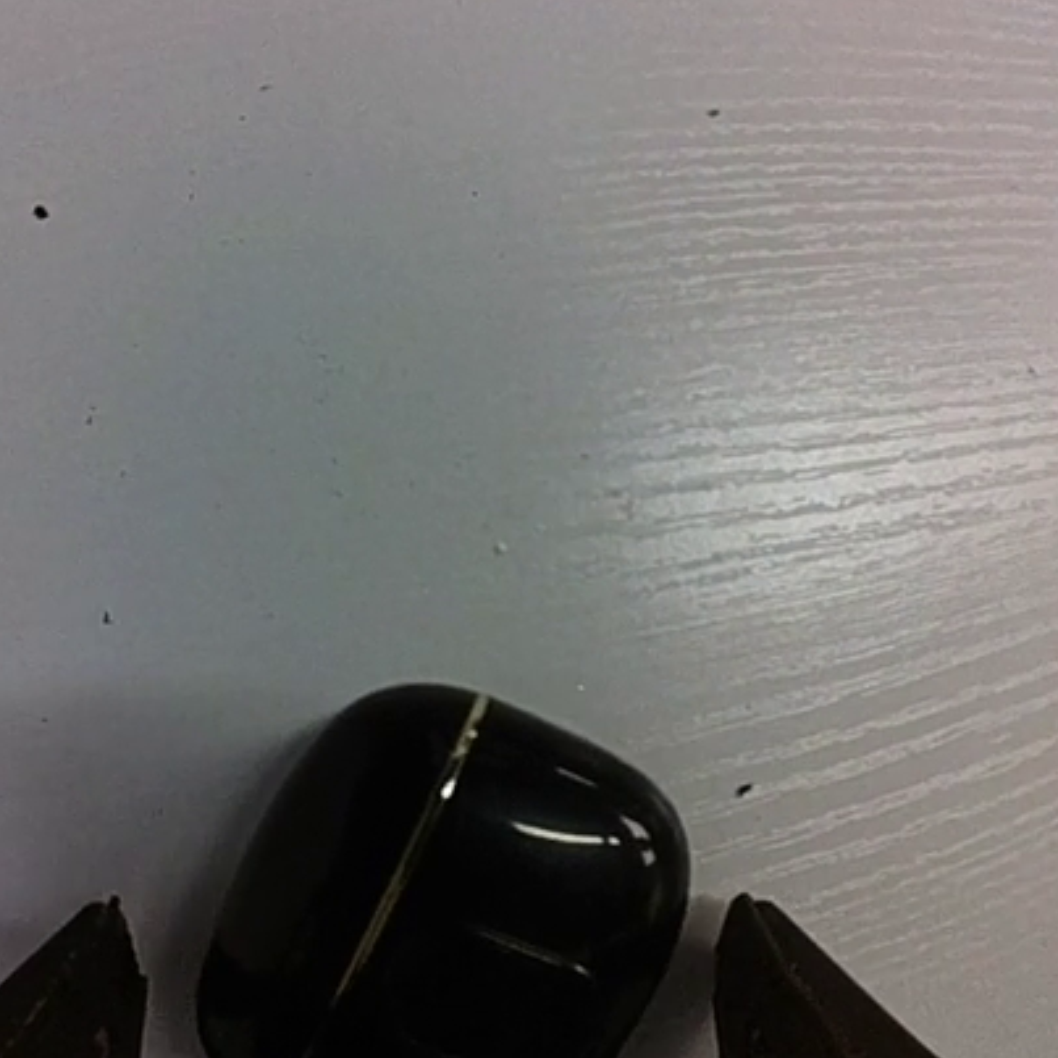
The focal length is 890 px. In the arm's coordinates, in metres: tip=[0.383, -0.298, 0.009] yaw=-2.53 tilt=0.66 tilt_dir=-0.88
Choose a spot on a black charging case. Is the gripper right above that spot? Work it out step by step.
Black charging case: at (450, 925)
Where the gripper would land: (433, 956)
Error right in the image ≈ 0.003 m
Error up in the image ≈ 0.008 m
Image right, in the arm's axes = (cos(yaw), sin(yaw)) = (cos(-2.53), sin(-2.53)) = (-0.819, -0.574)
Image up, in the arm's axes = (-sin(yaw), cos(yaw)) = (0.574, -0.819)
Move = error right * image right + error up * image up = 0.003 * (-0.819, -0.574) + 0.008 * (0.574, -0.819) = (0.002, -0.008) m
New position = tip + move = (0.383, -0.298) + (0.002, -0.008) = (0.385, -0.306) m
Length of the move = sqrt(0.002^2 + (-0.008)^2) = 0.008 m
Lined up (within 0.02 m)? 0.008 < 0.02, so yes
